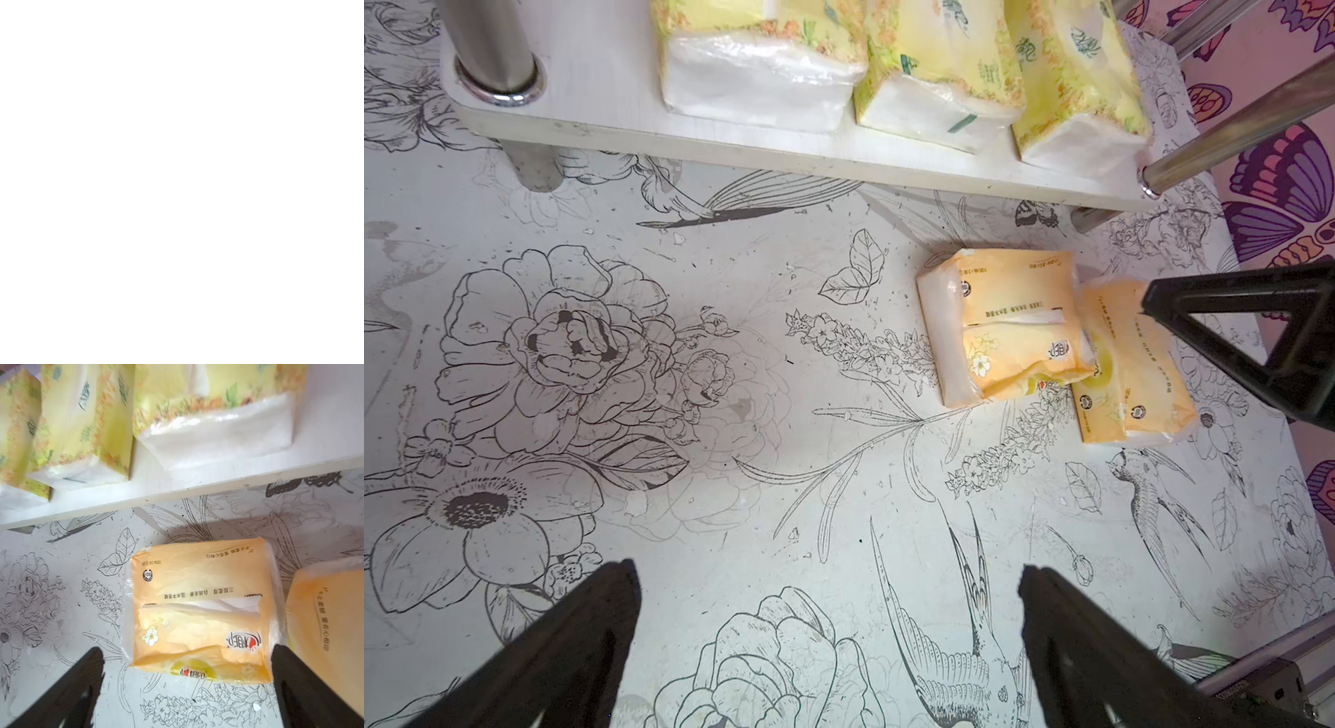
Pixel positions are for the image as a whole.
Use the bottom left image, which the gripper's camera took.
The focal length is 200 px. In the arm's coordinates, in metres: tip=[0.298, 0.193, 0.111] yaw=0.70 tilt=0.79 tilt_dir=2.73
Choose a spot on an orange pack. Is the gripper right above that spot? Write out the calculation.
Orange pack: pixel (200, 603)
Spot straight below the gripper: (226, 632)
Error right in the image ≈ -0.021 m
Error up in the image ≈ 0.020 m
Image right, in the arm's axes = (cos(yaw), sin(yaw)) = (cos(0.70), sin(0.70)) = (0.765, 0.644)
Image up, in the arm's axes = (-sin(yaw), cos(yaw)) = (-0.644, 0.765)
Move = error right * image right + error up * image up = -0.021 * (0.765, 0.644) + 0.020 * (-0.644, 0.765) = (-0.029, 0.002) m
New position = tip + move = (0.298, 0.193) + (-0.029, 0.002) = (0.269, 0.195) m
Length of the move = sqrt((-0.029)^2 + 0.002^2) = 0.029 m
Lined up (within 0.02 m)? 0.029 >= 0.02, so no
